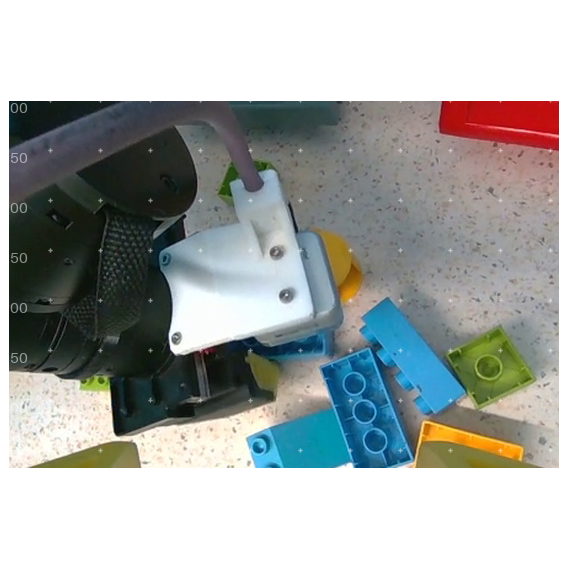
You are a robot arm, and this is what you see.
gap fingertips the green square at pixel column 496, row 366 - 7.5 inches
